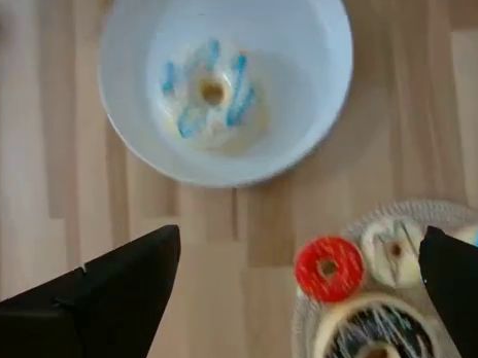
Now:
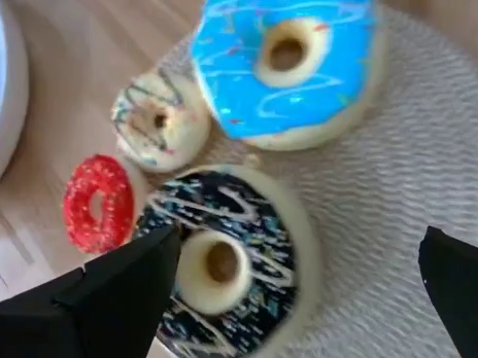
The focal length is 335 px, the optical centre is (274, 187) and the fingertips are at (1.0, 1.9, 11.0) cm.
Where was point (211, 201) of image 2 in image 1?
[408, 338]
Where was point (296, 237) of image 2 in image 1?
out of view
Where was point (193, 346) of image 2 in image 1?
out of view
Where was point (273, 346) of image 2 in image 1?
out of view
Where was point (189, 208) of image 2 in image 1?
[394, 332]
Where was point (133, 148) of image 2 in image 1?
[376, 262]
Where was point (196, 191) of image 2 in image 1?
[405, 328]
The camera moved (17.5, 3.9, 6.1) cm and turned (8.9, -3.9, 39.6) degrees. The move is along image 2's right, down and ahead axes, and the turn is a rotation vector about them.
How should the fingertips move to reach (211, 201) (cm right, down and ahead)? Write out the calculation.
In image 1: (408, 338)
Lens distortion: small
With the camera's turn undone = (408, 338) rotated by (-8.9, 3.9, -39.6) degrees = (534, 263)
Disparity in x = 534 - 211 = 323 px
Pixels from centre = 534 - 274 = 260 px
Depth = (focal length · move right - pixels from centre · move ahead) / disparity = (335 · 17.5 - 260 · 6.1) / 323 = (5862.5 - 1586) / 323 = 4276.5 / 323 = 13.2 cm
Right of the camera = (x - centre x) · depth / focal length = (211 - 274) · 13.2 / 335 = -2.5 cm
Down from the camera = (y - centre y) · depth / focal length = (201 - 187) · 13.2 / 335 = 0.6 cm
Offset = (right, down, depth) - fingertips = (-2.5, 0.6, 13.2) - (1.0, 1.9, 11.0) = (-3.5, -1.3, 2.2) cm
Between the fingers? no
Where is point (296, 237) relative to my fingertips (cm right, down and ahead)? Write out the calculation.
In image 1: out of view, so can't triangulate
Depth ≈ 12.5 cm
Right of the camera = (x - centre x) · depth / focal length = (296 - 274) · 12.5 / 335 = 0.8 cm
Down from the camera = (y - centre y) · depth / focal length = (237 - 187) · 12.5 / 335 = 1.9 cm
Offset = (right, down, depth) - fingertips = (0.8, 1.9, 12.5) - (1.0, 1.9, 11.0) = (-0.2, 0.0, 1.5) cm
Between the fingers? maybe
